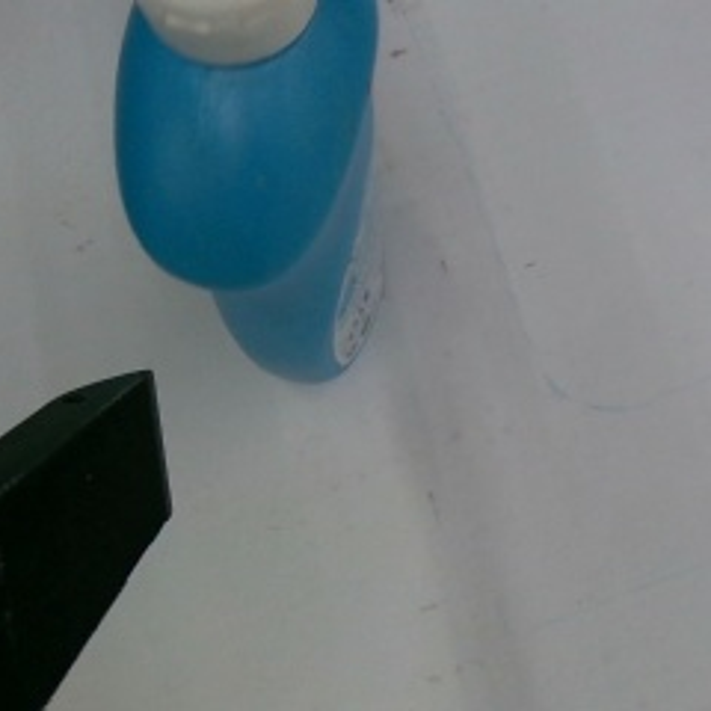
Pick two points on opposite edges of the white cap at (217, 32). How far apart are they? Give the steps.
True size ≈ 2.5 cm
Edges: (155, 32), (300, 32)
Size in pixels = 300 - 155 = 145 px
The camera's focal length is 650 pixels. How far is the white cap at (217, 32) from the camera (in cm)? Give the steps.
Distance from the camera = focal length × true size / size in pixels = 650 × 2.5 / 145 = 11.2 cm
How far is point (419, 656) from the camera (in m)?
0.26
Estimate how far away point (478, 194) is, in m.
0.30
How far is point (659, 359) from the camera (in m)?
0.29
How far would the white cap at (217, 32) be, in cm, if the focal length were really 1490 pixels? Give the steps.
Distance from the camera = focal length × true size / size in pixels = 1490 × 2.5 / 145 = 25.7 cm
